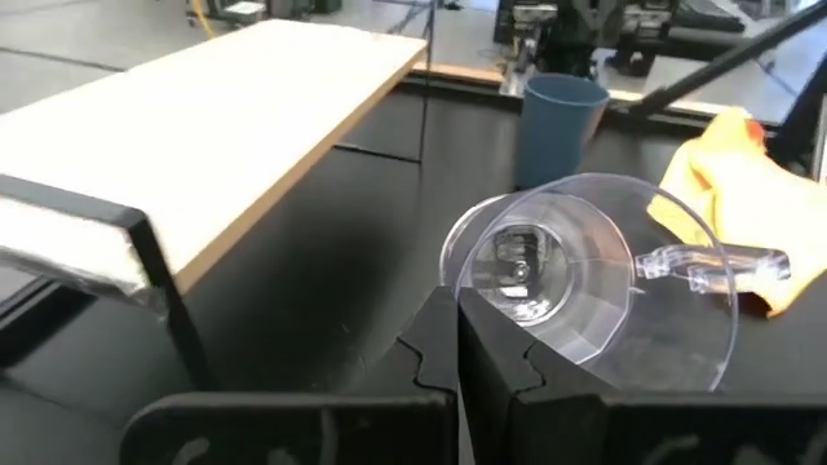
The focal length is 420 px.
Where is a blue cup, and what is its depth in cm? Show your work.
Location: (547, 154)
Endpoints: (520, 128), (589, 138)
Size in the image = sqrt((589 - 520)^2 + (138 - 128)^2) = 70 px
True size ≈ 7.2 cm
Distance = focal length * true size / size in the image = 420 * 7.2 / 70 = 43.2 cm
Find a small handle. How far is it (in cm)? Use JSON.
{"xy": [690, 262], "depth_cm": 13.8}
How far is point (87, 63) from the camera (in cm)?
312.8
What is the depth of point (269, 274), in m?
0.377
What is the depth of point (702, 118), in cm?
67.9
